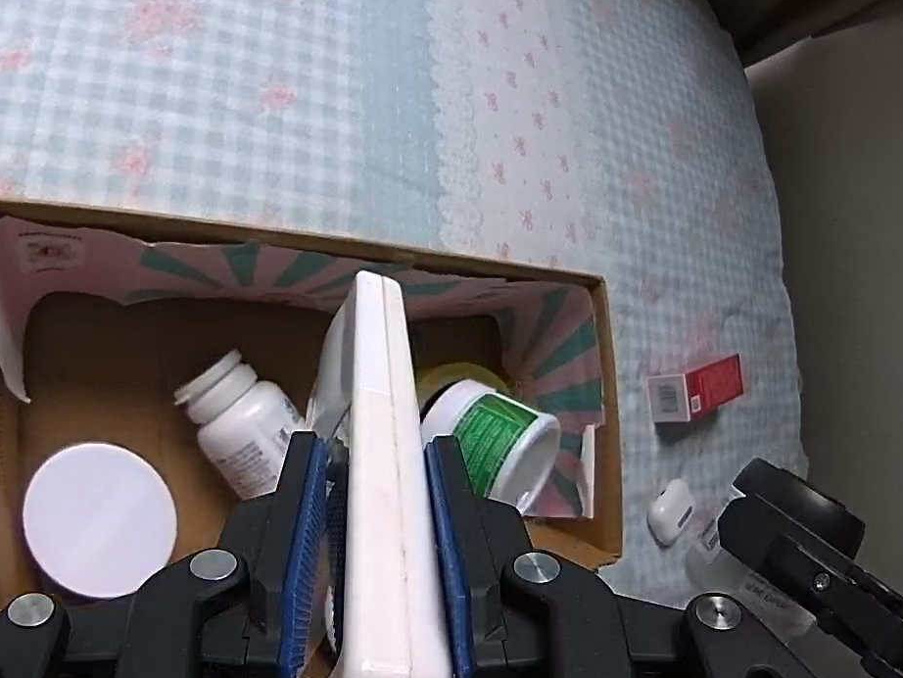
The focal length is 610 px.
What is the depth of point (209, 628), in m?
0.07
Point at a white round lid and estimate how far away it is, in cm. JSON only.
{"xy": [100, 520], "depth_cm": 23.4}
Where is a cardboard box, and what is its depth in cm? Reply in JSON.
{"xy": [100, 365], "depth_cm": 29.1}
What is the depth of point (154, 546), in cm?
24.3
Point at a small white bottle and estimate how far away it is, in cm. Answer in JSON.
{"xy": [247, 418], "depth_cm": 27.6}
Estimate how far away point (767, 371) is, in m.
0.62
